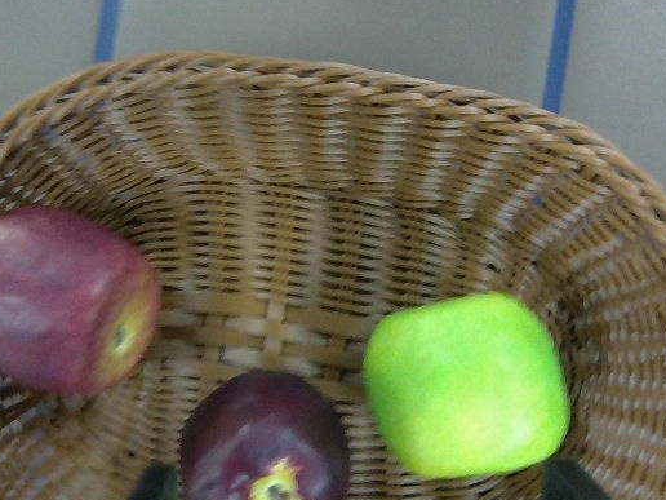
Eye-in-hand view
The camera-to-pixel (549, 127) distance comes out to 257 mm.
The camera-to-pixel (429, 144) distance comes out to 270 mm.
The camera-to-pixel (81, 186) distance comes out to 278 mm.
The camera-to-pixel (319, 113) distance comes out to 263 mm.
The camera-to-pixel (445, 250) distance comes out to 302 mm.
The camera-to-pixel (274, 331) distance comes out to 292 mm.
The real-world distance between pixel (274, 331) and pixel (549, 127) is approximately 155 mm.
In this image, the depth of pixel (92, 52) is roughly 310 mm.
